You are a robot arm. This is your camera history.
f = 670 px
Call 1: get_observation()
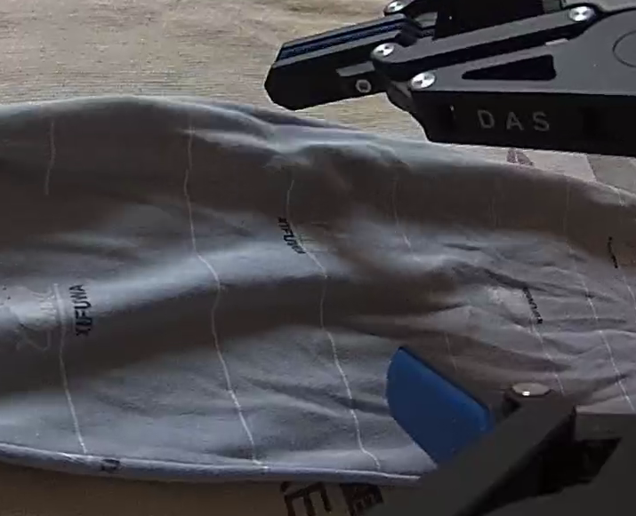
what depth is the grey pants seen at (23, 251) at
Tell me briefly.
Roughly 175 millimetres from the viewpoint.
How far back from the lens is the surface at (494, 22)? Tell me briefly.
211 millimetres.
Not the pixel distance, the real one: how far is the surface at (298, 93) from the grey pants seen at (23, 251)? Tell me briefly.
Just about 105 millimetres.
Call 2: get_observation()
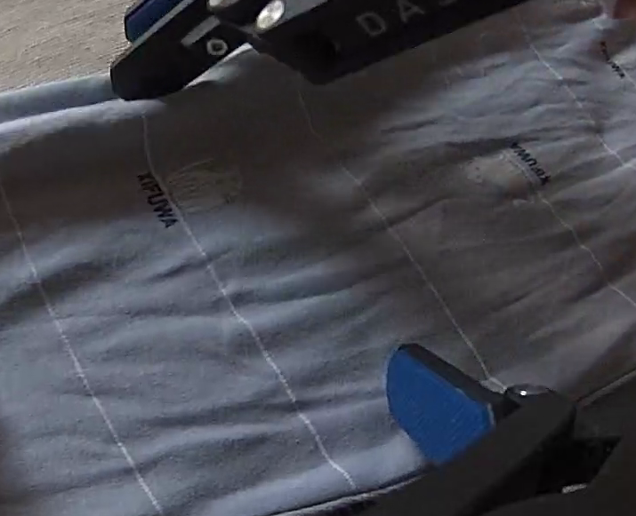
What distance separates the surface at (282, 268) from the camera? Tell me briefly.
Around 173 millimetres.
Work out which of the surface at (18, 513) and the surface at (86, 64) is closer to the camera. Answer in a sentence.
The closer one is the surface at (18, 513).
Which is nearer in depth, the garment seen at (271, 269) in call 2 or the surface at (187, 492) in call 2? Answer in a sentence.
Pretty sure it's the surface at (187, 492) in call 2.
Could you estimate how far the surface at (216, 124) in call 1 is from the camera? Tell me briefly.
Roughly 223 millimetres.
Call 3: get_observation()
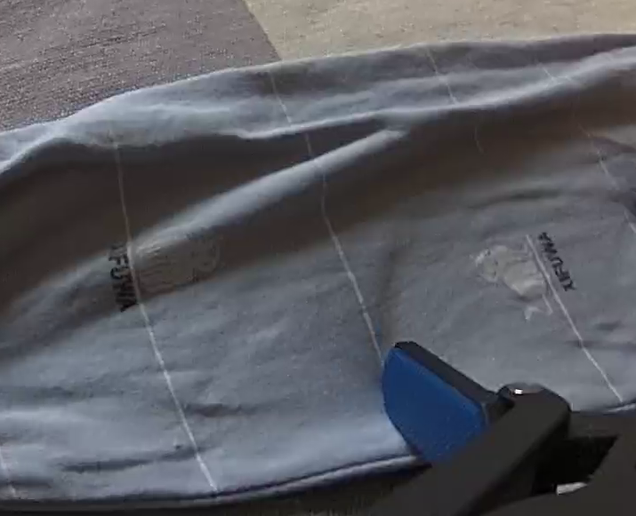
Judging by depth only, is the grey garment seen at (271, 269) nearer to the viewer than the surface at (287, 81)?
yes
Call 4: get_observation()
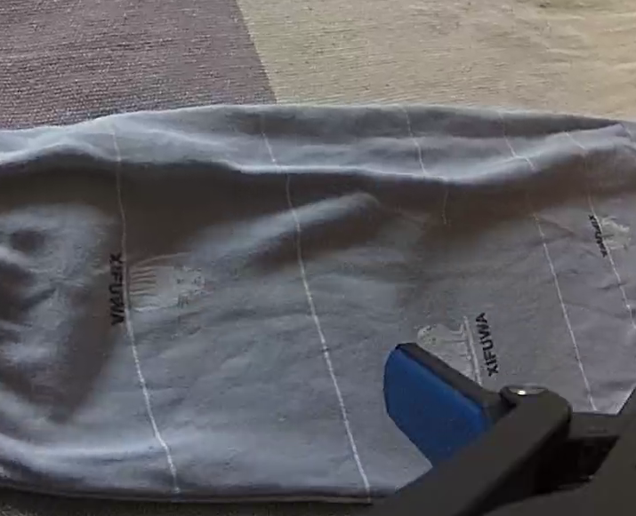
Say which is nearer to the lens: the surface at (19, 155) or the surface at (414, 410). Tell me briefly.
The surface at (414, 410), by the look of it.
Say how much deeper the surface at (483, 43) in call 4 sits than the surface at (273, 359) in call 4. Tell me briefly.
by 98 millimetres
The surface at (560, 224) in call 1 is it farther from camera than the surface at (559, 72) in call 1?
yes
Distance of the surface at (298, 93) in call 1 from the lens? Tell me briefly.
219 millimetres from the camera.
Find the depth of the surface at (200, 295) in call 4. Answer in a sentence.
It's about 175 millimetres away.
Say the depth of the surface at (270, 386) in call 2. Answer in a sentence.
I'd say 157 millimetres.
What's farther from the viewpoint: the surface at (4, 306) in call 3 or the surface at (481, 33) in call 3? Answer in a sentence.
The farther one is the surface at (481, 33) in call 3.
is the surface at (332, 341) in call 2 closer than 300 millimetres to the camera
yes
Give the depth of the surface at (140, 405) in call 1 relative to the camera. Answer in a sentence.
I'd estimate 175 millimetres.
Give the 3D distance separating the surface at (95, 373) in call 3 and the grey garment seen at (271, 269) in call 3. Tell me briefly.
About 49 millimetres, straight-line.
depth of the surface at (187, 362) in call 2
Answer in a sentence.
The surface at (187, 362) in call 2 sits about 154 millimetres away.
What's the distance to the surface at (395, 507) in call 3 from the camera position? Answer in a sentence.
I'd estimate 70 millimetres.
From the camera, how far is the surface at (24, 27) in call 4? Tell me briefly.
Approximately 185 millimetres.
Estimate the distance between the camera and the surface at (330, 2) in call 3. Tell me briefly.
Estimated at 214 millimetres.
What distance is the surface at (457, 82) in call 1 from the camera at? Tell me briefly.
Approximately 169 millimetres.
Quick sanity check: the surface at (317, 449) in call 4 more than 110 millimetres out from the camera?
yes
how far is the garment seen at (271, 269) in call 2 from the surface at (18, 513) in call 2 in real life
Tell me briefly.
Close to 87 millimetres.
